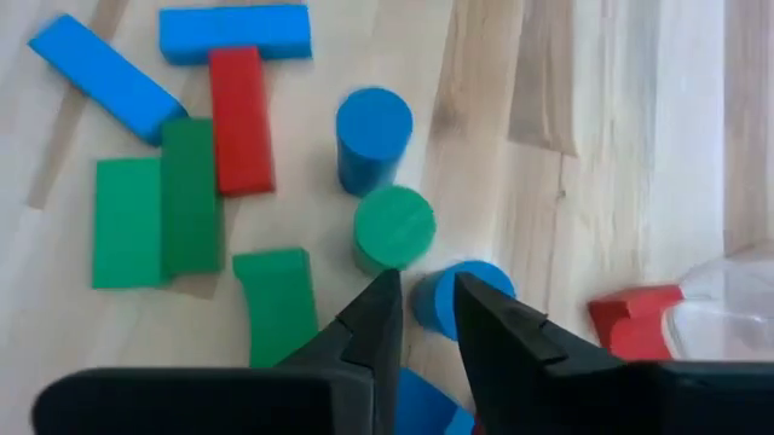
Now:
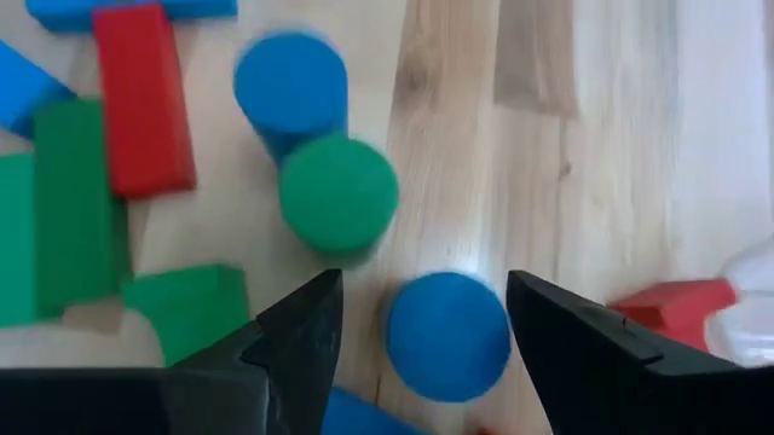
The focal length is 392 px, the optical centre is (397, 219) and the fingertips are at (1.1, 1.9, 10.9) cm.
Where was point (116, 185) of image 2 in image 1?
[221, 187]
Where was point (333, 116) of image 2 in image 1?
[400, 150]
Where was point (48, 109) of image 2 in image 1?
[172, 126]
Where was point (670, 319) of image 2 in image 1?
[632, 312]
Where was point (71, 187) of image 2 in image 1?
[189, 186]
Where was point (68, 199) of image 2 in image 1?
[186, 195]
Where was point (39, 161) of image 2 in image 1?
[165, 165]
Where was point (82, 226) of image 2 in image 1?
[196, 215]
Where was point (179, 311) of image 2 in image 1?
[270, 282]
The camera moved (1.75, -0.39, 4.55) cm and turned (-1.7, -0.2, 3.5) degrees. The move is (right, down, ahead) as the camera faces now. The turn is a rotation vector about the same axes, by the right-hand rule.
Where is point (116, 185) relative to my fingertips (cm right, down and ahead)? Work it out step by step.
Match in image 1: (221, 187)
Lens distortion: small
With the camera's turn undone = (221, 187) rotated by (1.7, 0.2, -3.5) degrees = (220, 186)
Disparity in x = 220 - 116 = 104 px
Pixels from centre = 220 - 397 = -177 px
Depth = (focal length · move right - pixels from centre · move ahead) / disparity = (392 · 1.75 - (-177) · 4.55) / 104 = (686 - (-805.35)) / 104 = 1491.35 / 104 = 14.3 cm
Right of the camera ≈ -10.4 cm
Down from the camera ≈ -1.2 cm
From the fingertips = (right, down, depth) - fingertips = (-10.4, -1.2, 14.3) - (1.1, 1.9, 10.9) = (-11.5, -3.1, 3.4) cm
Would closing now pinch that exact spot? no
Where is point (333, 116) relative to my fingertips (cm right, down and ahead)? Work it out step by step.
Match in image 1: (400, 150)
Lens distortion: small
With the camera's turn undone = (400, 150) rotated by (1.7, 0.2, -3.5) degrees = (397, 138)
Disparity in x = 397 - 333 = 64 px
Pixels from centre = 397 - 397 = 0 px
Depth = (focal length · move right - pixels from centre · move ahead) / disparity = (392 · 1.75 - 0 · 4.55) / 64 = (686 - 0) / 64 = 686 / 64 = 10.7 cm
Right of the camera = (x - centre x) · depth / focal length = (333 - 397) · 10.7 / 392 = -1.7 cm
Down from the camera = (y - centre y) · depth / focal length = (116 - 219) · 10.7 / 392 = -2.8 cm
From the fingertips = (right, down, depth) - fingertips = (-1.7, -2.8, 10.7) - (1.1, 1.9, 10.9) = (-2.8, -4.7, -0.2) cm
Would closing now pinch that exact spot? no
